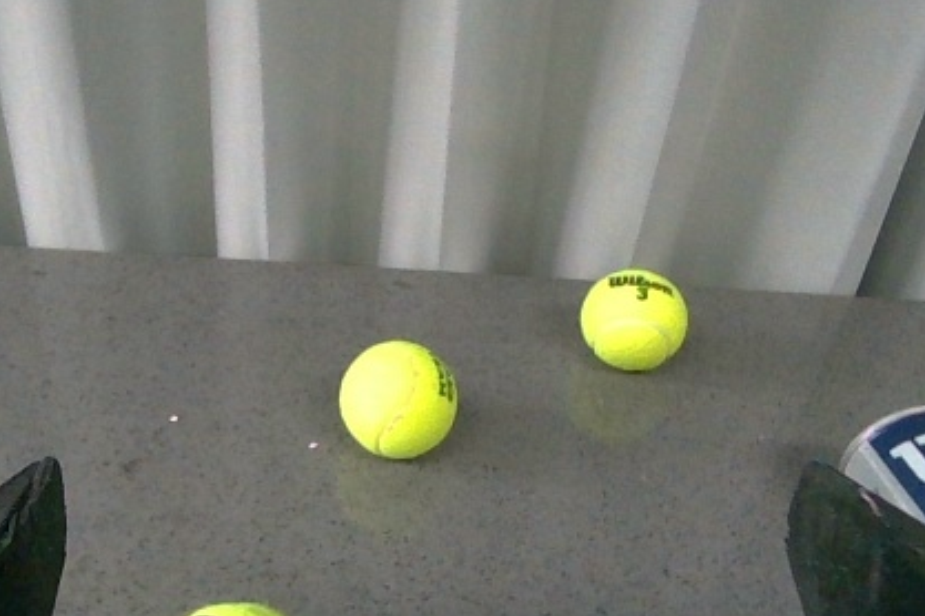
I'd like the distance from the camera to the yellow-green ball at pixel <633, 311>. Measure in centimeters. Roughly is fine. Estimated at 57cm.
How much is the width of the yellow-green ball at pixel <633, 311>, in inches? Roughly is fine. That'd be about 3in.
